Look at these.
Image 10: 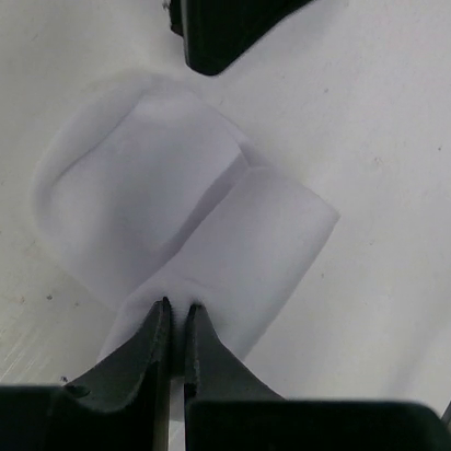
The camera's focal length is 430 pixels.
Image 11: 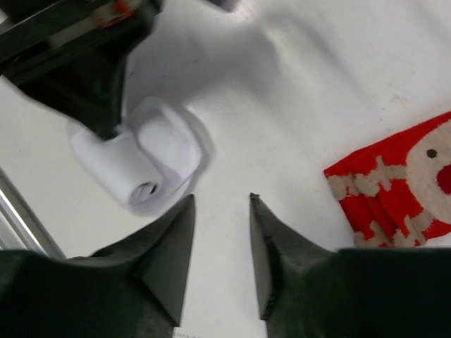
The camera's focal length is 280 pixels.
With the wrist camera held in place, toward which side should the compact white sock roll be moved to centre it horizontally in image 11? right
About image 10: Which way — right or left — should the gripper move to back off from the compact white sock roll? right
